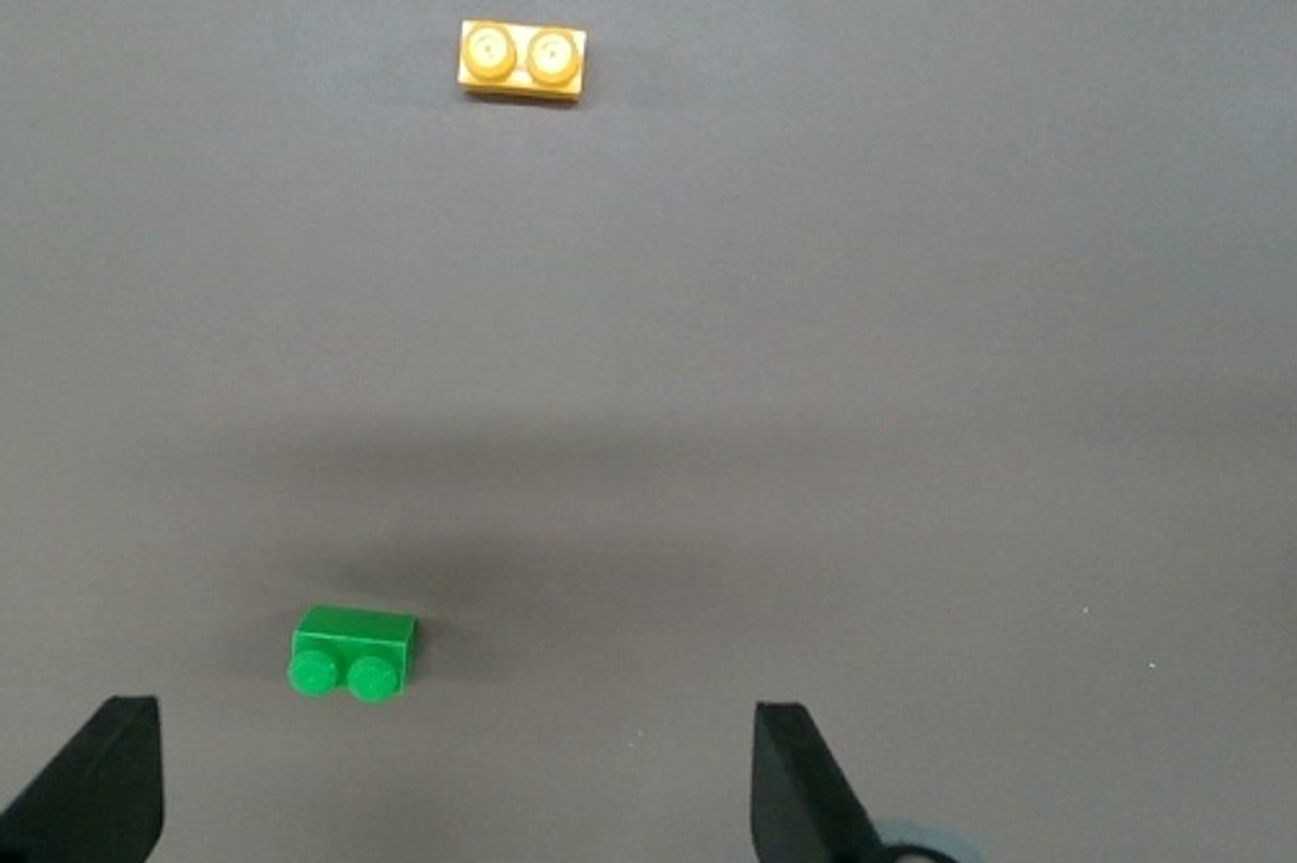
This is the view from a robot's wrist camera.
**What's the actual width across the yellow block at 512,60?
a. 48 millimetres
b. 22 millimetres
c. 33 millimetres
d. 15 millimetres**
c

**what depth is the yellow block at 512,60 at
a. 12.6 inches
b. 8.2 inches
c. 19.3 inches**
c

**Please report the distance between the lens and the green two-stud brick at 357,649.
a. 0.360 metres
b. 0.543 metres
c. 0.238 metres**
b

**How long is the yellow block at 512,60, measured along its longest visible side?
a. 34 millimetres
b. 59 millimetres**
b

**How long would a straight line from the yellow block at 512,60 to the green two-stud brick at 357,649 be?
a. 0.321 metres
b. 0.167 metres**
a

